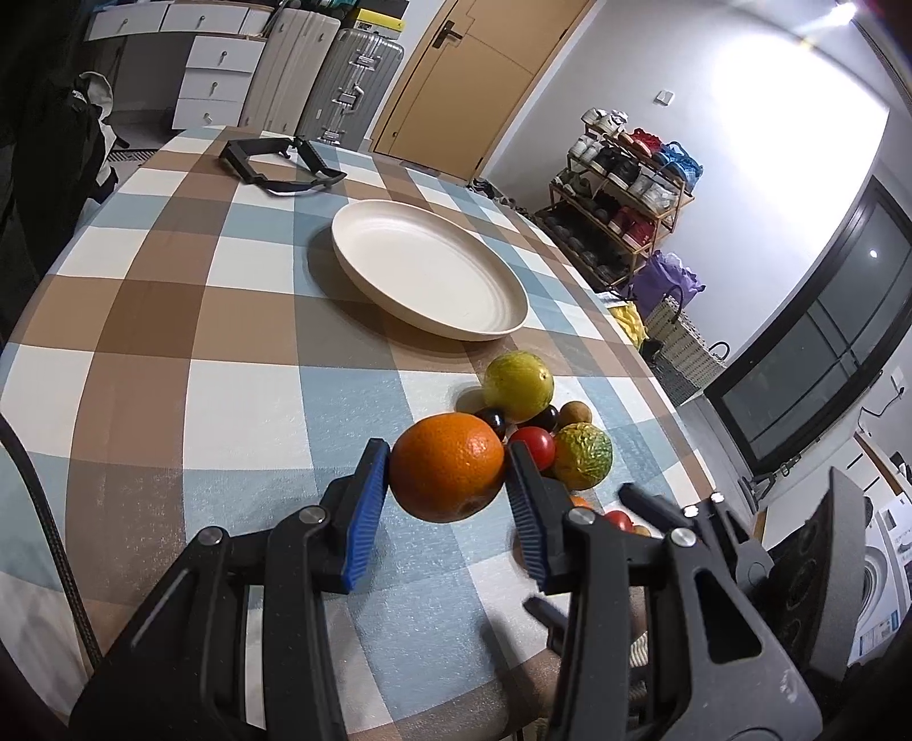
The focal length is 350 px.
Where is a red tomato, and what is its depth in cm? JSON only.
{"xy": [542, 443], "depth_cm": 23.8}
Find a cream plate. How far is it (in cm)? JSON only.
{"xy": [422, 268], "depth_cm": 37.3}
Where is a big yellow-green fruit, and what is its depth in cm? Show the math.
Position in the image: (517, 384)
Opposite edges: (489, 406), (545, 365)
Apparent size = √((545 − 489)² + (406 − 365)²) = 69 px
True size ≈ 5.0 cm
Distance = focal length × true size / apparent size = 350 × 5.0 / 69 = 25.4 cm
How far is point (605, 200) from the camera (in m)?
1.74
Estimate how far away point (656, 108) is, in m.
1.54
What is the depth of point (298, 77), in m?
1.22
